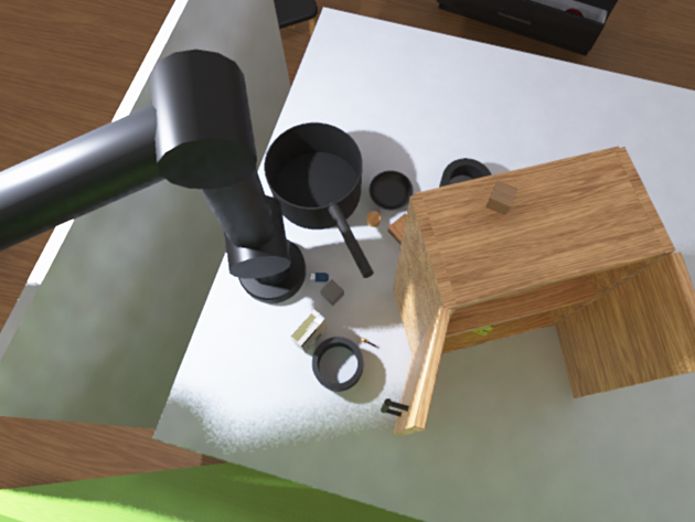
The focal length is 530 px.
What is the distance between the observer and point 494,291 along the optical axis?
2.116 ft

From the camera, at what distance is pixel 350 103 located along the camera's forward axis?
125.3 cm

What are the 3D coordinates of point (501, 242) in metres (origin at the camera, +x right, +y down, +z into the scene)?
(0.196, -0.024, 0.666)

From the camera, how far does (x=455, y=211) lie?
68.1 cm

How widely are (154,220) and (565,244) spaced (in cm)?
80.6

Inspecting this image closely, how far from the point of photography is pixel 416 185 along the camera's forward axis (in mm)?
1177

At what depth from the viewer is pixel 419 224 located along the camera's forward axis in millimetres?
676

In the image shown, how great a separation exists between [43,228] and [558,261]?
2.033 feet

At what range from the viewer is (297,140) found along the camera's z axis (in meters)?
1.15

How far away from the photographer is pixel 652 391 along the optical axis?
3.340ft

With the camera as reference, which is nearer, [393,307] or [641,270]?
[641,270]

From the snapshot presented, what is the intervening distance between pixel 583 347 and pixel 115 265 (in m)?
0.87

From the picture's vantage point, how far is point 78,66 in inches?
95.71

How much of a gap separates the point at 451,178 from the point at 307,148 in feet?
1.08

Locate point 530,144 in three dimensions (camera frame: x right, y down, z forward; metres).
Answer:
(0.424, -0.271, 1.205)

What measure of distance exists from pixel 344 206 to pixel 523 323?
16.95 inches

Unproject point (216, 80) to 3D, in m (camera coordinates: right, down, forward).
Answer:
(-0.140, -0.194, 0.570)

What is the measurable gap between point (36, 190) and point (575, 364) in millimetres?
906

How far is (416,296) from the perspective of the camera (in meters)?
0.83

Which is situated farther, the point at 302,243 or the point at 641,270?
the point at 302,243
